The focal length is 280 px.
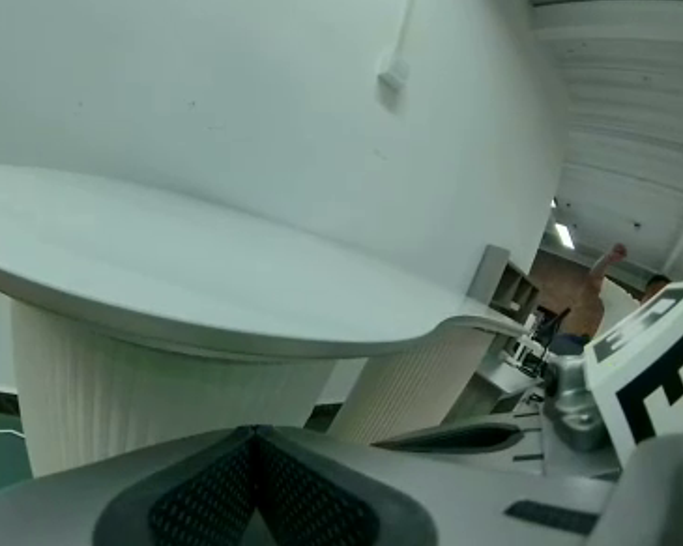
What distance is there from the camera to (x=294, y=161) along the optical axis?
0.757 metres

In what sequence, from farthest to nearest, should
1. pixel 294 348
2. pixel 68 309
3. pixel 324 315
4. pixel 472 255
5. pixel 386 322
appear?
pixel 472 255 > pixel 386 322 > pixel 324 315 > pixel 294 348 > pixel 68 309

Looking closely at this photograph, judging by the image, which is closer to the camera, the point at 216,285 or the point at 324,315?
the point at 216,285

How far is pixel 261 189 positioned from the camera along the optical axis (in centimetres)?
72.2

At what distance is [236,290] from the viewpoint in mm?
112

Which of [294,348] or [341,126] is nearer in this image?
[294,348]

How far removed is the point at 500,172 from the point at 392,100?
0.868 meters

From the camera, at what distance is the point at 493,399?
1.372 metres

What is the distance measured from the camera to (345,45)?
0.738 meters

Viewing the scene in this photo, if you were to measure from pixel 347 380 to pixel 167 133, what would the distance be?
1.115 metres

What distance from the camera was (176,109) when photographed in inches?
20.76

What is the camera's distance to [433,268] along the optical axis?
132.4cm

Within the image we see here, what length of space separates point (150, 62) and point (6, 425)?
108.2 centimetres

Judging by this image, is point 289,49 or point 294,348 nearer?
point 294,348

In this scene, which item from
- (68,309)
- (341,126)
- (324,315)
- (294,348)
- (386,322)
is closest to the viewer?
(68,309)

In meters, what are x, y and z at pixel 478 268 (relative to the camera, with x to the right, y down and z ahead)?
(0.757, -0.030, 1.599)

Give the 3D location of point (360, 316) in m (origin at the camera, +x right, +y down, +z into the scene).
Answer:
(0.011, 0.024, 0.158)

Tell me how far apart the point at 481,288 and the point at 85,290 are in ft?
5.654

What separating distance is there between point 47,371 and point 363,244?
0.947 meters

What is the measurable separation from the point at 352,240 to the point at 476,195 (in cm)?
77.2

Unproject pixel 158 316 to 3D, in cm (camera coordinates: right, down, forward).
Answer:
(-4.9, 1.2, 6.5)

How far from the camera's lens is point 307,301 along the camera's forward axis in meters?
0.142

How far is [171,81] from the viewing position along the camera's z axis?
499 mm
